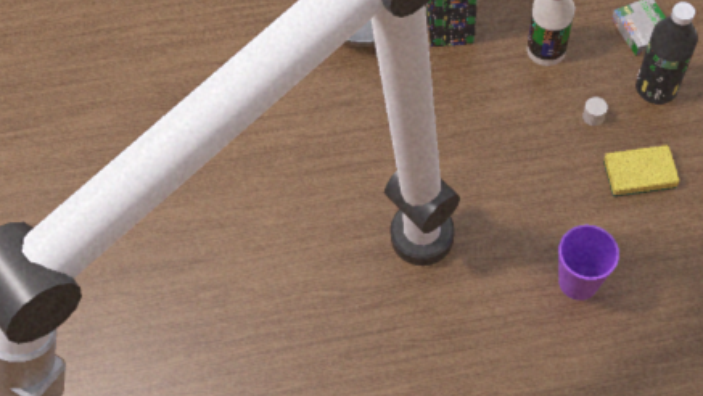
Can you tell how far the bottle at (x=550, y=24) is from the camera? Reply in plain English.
Depth: 1.56 m.
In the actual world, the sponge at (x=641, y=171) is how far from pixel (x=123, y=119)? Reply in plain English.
Around 0.81 m, point to point.
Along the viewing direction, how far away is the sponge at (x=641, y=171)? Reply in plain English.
That's 1.54 m.
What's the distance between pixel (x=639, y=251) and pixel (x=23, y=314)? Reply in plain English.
0.94 m or so.
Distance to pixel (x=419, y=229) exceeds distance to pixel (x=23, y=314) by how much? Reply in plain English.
The gap is 0.58 m.
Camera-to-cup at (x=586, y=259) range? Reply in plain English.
About 1.48 m.
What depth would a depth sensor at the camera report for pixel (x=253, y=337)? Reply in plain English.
Its depth is about 1.49 m.
